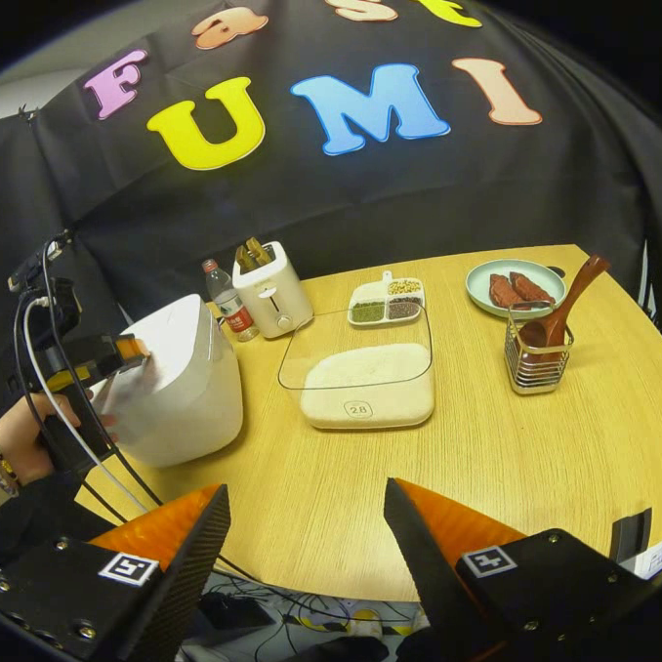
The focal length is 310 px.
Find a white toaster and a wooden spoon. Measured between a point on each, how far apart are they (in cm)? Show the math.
White toaster: pixel (267, 286), depth ≈ 56.2 cm
Wooden spoon: pixel (540, 330), depth ≈ 28.8 cm
Offset across the image ≈ 36.0 cm
Depth offset = 56.2 - 28.8 = 27.4 cm
Straight-line distance = sqrt(offset across the image^2 + depth offset^2) = sqrt(36.0^2 + 27.4^2) = 45.2 cm
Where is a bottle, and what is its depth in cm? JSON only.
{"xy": [224, 296], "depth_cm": 60.8}
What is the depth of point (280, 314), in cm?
60.9
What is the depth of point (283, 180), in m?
0.689
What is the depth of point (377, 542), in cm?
26.9
